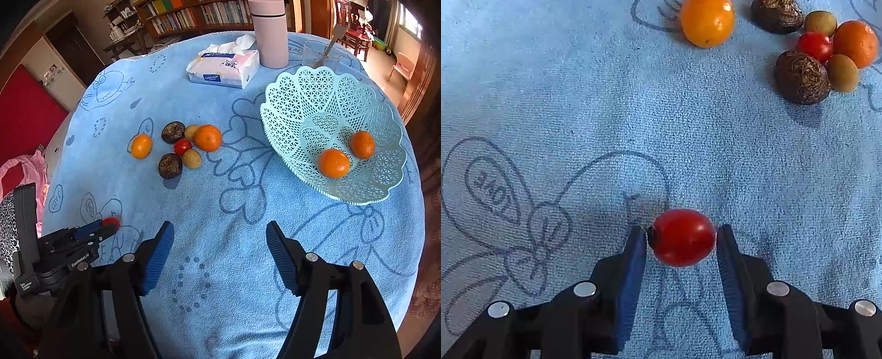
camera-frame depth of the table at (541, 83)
17.0 centimetres

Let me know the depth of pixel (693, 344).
13.7 centimetres

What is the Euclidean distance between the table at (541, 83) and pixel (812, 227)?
19.1 centimetres

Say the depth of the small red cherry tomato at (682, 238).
12.2 centimetres

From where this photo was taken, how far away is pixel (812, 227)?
15.8 centimetres

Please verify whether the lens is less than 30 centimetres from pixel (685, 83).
Yes

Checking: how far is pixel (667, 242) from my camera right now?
12.3 centimetres

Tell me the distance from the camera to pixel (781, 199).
16.1 centimetres

